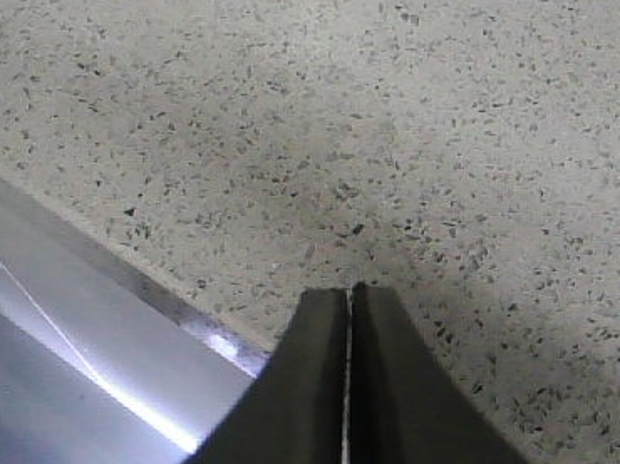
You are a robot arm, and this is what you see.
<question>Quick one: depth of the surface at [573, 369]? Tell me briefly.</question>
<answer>Roughly 21.9 cm from the viewpoint.</answer>
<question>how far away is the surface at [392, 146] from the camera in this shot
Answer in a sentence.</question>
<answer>I'd estimate 25.0 cm.</answer>
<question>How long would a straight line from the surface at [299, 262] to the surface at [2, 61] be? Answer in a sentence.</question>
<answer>I get 11.9 cm.</answer>
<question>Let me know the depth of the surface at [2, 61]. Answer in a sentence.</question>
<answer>Its depth is about 26.7 cm.</answer>
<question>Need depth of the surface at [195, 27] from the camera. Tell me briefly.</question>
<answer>Roughly 27.2 cm.</answer>
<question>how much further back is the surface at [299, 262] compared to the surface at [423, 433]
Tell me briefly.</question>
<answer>15.6 cm behind.</answer>
